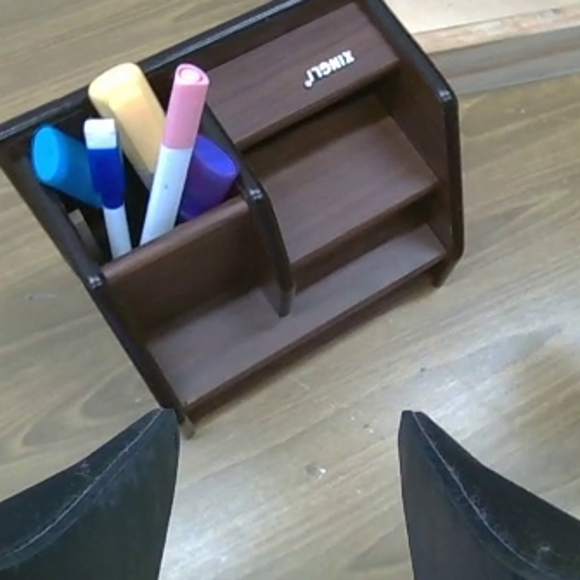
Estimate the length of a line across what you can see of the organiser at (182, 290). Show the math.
Actual size ≈ 18.4 cm
Opposite edges: (85, 284), (439, 73)
Apparent size = √((439 − 85)² + (284 − 73)²) = 412 px
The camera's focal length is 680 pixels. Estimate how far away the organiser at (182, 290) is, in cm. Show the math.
Depth = focal length × actual size / apparent size = 680 × 18.4 / 412 = 30.4 cm
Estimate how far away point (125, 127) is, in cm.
27.9
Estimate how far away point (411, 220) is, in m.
0.386
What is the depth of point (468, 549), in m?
0.083
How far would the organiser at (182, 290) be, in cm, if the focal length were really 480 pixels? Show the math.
Depth = focal length × actual size / apparent size = 480 × 18.4 / 412 = 21.4 cm
